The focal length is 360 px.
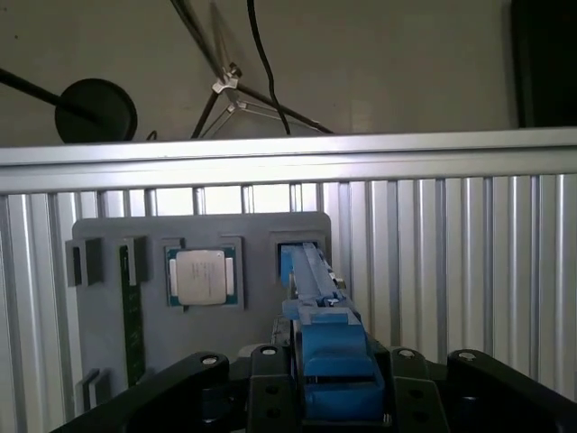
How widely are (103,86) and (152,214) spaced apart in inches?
38.81

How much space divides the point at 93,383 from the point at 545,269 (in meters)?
0.381

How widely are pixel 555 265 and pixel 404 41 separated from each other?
1016mm

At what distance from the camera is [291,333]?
135mm

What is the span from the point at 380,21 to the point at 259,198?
3.478ft

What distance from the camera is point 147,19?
109.8cm

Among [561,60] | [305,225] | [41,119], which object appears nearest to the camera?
[305,225]

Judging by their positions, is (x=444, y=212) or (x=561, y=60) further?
(x=561, y=60)

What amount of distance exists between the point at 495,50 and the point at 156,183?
48.62 inches

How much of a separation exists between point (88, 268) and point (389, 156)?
0.829 ft

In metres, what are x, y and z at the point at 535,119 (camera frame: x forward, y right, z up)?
(1.020, 0.714, 0.295)

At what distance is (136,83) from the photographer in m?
1.100

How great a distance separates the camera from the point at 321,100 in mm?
1106

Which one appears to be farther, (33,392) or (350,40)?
(350,40)

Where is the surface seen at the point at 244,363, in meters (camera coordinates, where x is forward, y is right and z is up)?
(0.117, -0.014, -0.047)

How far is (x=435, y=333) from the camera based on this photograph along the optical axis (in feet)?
0.982

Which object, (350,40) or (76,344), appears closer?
(76,344)

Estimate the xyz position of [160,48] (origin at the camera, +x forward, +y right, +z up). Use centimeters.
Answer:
(109.9, -39.5, 53.8)

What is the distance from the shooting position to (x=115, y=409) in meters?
0.084

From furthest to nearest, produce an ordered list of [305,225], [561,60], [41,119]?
[41,119] → [561,60] → [305,225]

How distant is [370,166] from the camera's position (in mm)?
296

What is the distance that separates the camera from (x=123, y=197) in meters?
0.291

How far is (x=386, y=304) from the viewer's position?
297 mm
